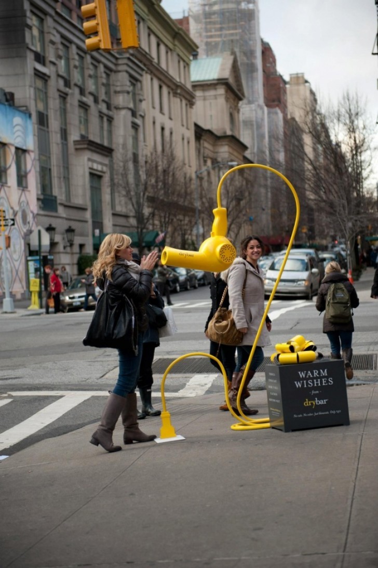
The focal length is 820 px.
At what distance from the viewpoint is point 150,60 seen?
68.2m

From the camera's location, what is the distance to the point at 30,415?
10070 millimetres

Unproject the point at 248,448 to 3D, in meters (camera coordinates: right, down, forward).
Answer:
(0.50, 1.38, 6.86)

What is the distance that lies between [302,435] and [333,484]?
1657mm

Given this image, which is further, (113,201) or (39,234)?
(113,201)

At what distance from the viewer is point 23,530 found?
5.16m

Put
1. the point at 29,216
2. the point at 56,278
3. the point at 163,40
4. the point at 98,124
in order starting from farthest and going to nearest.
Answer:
the point at 163,40
the point at 98,124
the point at 29,216
the point at 56,278

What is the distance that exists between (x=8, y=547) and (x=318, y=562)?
1.86 meters

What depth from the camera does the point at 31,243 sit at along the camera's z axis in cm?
3688

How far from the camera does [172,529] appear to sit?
4859 millimetres

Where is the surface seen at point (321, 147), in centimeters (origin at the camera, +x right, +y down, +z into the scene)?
(793, -816, 4919)

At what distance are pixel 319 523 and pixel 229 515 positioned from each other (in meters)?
0.59

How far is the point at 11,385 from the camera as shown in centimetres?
1245

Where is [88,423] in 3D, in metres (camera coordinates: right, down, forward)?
(-1.16, 1.60, 9.42)

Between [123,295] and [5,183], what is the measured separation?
111 ft

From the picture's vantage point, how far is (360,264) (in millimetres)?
61594

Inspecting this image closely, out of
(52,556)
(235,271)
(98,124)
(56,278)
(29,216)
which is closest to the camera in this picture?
(52,556)

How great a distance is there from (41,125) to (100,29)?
36.1 m

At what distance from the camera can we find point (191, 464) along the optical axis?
6465 mm

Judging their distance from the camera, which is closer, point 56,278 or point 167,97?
point 56,278

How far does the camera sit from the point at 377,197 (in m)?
62.8

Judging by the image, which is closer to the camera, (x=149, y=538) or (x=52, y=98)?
(x=149, y=538)

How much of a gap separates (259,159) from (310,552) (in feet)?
222
